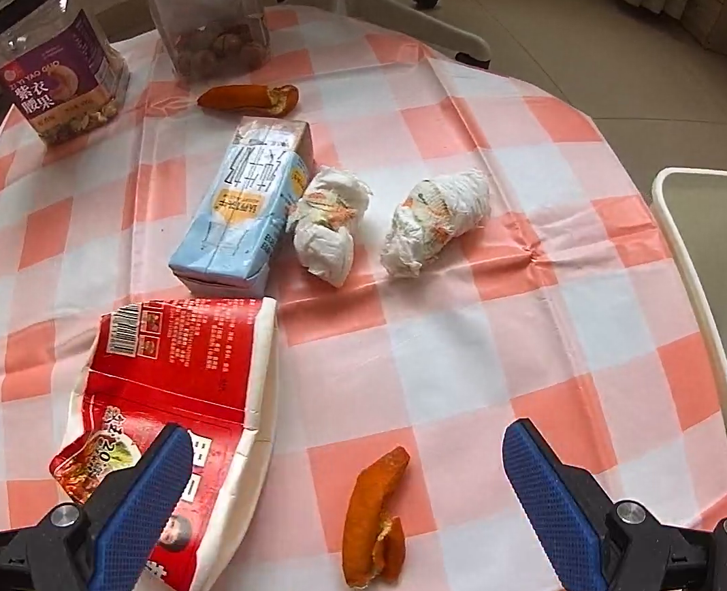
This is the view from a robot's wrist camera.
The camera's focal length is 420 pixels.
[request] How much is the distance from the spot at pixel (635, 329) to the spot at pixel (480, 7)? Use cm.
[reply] Somewhere around 98.9cm.
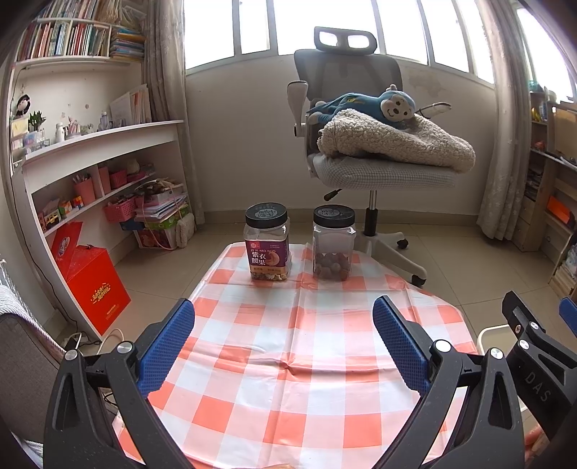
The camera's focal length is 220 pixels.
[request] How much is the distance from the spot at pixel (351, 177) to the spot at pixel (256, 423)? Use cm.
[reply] Somewhere around 54.2cm.
